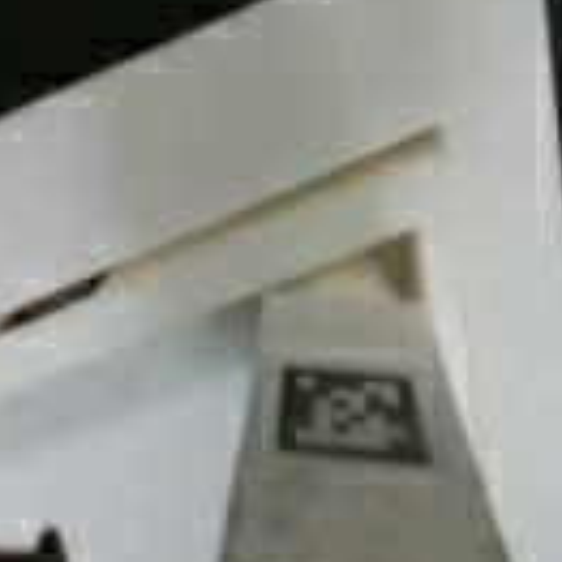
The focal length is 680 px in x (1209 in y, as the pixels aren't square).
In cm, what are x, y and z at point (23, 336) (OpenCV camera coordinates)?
(-4.8, 0.6, 13.0)

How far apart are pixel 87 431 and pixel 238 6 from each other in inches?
2.56

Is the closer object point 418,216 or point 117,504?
point 418,216

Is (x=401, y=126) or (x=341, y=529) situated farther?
(x=401, y=126)

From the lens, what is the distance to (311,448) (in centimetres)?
8.5

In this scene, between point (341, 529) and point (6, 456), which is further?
point (6, 456)

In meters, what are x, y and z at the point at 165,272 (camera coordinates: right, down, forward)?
(-0.021, -0.001, 0.127)

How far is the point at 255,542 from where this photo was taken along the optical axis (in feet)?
0.231

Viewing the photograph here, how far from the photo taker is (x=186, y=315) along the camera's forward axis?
0.128 metres

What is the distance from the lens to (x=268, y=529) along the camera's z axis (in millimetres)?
72

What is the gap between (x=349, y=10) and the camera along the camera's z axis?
11.8cm

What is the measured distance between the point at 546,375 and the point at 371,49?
0.158ft

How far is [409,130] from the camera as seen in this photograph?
12.0 cm

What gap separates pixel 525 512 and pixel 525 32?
5.2 cm

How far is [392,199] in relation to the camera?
0.122m

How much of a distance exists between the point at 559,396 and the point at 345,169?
0.155 feet

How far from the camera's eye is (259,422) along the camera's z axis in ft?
0.295
